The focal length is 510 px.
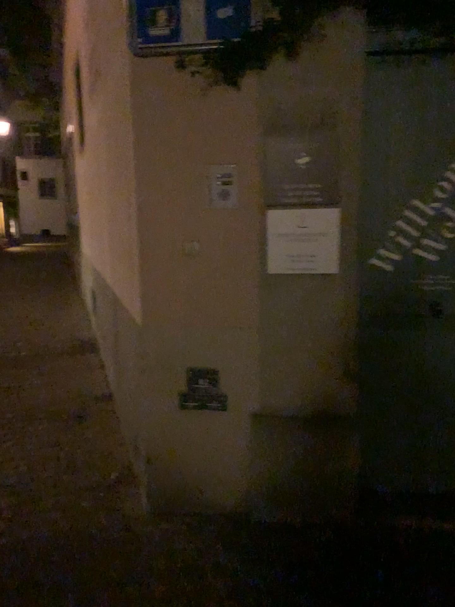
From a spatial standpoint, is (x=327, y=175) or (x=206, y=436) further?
(x=206, y=436)

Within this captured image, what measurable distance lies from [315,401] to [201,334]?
588 millimetres

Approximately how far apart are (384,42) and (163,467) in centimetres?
216

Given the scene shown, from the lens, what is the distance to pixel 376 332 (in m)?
2.36

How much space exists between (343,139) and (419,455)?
4.96ft

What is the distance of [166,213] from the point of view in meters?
2.23

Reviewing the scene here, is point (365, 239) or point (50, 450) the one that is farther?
point (50, 450)

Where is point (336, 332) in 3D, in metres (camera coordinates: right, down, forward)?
(0.48, 0.15, 2.22)

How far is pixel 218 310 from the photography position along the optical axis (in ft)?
7.44

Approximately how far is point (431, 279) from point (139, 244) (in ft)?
4.35

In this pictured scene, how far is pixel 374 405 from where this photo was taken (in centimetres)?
242

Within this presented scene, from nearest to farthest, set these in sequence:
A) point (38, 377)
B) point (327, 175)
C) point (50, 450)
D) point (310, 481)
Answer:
point (327, 175) → point (310, 481) → point (50, 450) → point (38, 377)

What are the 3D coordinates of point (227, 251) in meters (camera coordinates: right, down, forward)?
(0.00, -0.20, 2.22)

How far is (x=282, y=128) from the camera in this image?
2.09 metres

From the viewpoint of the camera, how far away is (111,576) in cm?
201

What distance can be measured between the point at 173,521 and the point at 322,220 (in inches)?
60.2

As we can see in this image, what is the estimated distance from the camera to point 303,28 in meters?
2.02

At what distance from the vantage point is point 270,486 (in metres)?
2.30

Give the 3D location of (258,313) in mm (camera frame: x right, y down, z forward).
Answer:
(141, 71, 2238)

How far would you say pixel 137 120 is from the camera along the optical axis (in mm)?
2160

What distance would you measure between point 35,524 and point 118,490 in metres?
0.42

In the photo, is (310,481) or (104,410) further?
(104,410)

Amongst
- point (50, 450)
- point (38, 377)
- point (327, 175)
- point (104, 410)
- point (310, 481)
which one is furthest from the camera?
point (38, 377)
